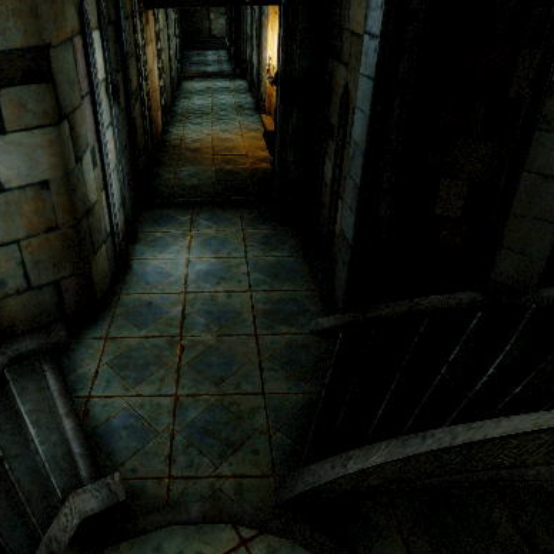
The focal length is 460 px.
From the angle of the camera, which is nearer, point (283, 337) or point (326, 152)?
point (283, 337)

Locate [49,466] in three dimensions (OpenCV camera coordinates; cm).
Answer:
(-209, 171, 404)

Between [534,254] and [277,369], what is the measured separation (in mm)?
2741

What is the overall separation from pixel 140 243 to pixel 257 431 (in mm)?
4181

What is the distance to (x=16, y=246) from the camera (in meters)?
4.63

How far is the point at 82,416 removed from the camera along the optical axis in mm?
4581

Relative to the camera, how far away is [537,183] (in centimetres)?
409

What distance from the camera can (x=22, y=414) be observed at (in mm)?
4731

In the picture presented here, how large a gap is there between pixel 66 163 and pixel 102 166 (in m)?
1.15

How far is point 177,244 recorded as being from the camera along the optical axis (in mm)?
7574

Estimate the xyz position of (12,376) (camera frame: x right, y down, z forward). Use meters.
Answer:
(-2.98, 1.11, 4.85)

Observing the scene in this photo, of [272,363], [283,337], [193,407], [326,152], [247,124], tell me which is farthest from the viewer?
[247,124]

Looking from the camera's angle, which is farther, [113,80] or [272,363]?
[113,80]

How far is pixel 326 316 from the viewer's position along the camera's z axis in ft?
20.4

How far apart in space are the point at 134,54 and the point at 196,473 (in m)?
7.69

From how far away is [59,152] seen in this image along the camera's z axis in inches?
176

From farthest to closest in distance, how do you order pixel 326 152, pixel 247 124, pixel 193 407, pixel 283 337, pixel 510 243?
1. pixel 247 124
2. pixel 326 152
3. pixel 283 337
4. pixel 193 407
5. pixel 510 243

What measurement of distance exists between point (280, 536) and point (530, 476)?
2.01 meters

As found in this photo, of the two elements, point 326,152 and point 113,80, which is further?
point 326,152

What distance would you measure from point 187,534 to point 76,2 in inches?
213

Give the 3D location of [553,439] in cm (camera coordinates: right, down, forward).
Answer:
(119, 70, 229)

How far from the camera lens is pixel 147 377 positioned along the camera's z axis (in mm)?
5081

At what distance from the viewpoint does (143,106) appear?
9.28 m
